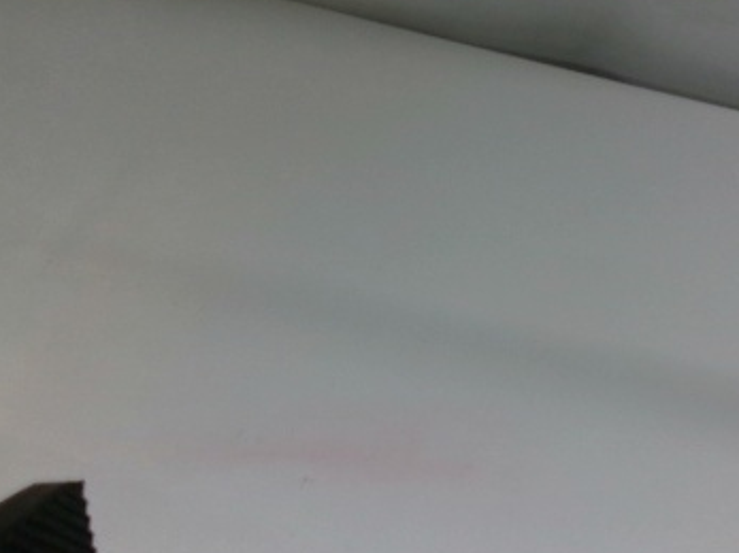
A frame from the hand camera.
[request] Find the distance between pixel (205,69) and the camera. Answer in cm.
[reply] About 51.3 cm.
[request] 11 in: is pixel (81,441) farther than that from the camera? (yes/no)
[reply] Yes.
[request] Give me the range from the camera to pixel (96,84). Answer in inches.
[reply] Depth: 19.7 in.
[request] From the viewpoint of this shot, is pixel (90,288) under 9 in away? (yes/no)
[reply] No.
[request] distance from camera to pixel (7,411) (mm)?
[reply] It's about 381 mm away.
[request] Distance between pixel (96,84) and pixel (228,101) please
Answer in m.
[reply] 0.065 m or so.
